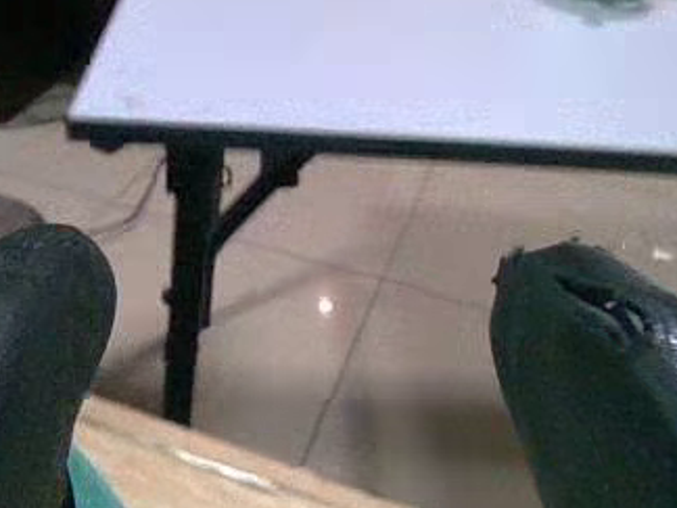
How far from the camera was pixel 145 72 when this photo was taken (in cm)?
52.5

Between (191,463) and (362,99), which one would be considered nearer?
(191,463)

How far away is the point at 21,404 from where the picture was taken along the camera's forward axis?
0.225 feet

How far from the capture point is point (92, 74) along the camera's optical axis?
1.690 ft

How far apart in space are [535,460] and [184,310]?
56.8cm

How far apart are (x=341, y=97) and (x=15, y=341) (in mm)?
460

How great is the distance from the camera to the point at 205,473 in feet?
0.904

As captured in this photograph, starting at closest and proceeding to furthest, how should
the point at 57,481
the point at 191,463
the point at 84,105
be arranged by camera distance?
the point at 57,481
the point at 191,463
the point at 84,105

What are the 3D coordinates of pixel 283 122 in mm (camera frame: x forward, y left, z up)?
(486, 32, 75)

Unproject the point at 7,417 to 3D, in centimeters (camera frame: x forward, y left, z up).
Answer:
(6.5, 2.6, -1.3)

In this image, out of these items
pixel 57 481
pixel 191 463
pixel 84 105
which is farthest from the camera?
pixel 84 105

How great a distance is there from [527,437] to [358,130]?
0.395 m

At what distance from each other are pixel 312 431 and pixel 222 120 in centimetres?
73.0

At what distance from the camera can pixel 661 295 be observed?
8.3 cm

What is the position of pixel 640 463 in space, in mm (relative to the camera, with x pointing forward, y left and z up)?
(74, -24, -17)

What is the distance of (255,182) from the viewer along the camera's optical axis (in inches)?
27.07

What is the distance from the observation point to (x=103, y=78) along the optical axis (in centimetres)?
51.4

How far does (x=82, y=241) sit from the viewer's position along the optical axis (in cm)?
9.5

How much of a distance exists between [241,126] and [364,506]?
262 mm

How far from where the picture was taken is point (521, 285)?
0.099m

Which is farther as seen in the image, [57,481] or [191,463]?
[191,463]
